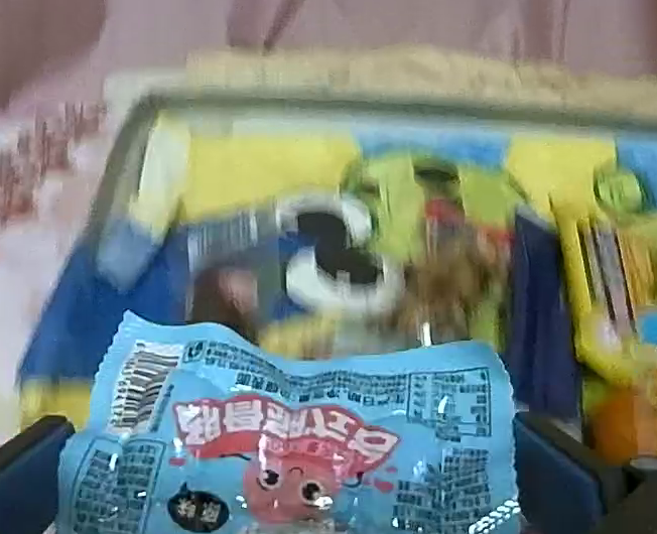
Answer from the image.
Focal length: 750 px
The light blue packet at (x=287, y=474) — depth? Use mm. A rough figure will do. Number only. Answer: 135
The spot at pixel (x=60, y=128) — depth? Use mm. A rough figure will do. Number only. Answer: 457
The spot at pixel (x=146, y=238) — depth? Use mm. A rough figure will do. Number only. Answer: 336
The spot at pixel (x=85, y=251) — depth? Use mm. A rough figure will do. Number only. Answer: 297
The spot at pixel (x=239, y=52) — depth? Use mm. A rough figure will do. Number only. Answer: 587
The spot at pixel (x=203, y=182) — depth? Use mm. A rough figure will do. Number only. Answer: 389
Tell me by how much the spot at pixel (x=231, y=250) is farther from the camera than the spot at pixel (x=511, y=431). Use mm. A rough figure will do. Number only. Answer: 195
